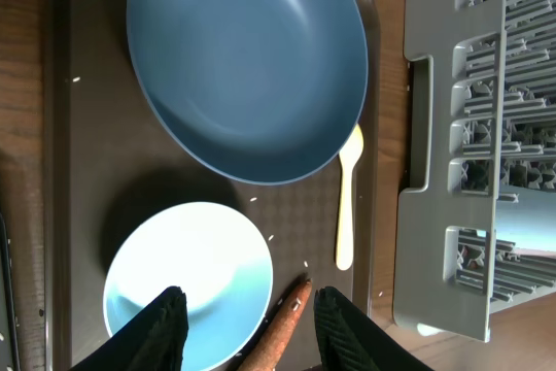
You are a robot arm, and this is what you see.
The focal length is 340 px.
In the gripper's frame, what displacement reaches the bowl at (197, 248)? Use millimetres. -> 42 left / 94 down / 152 forward
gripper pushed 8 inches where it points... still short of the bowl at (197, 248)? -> No.
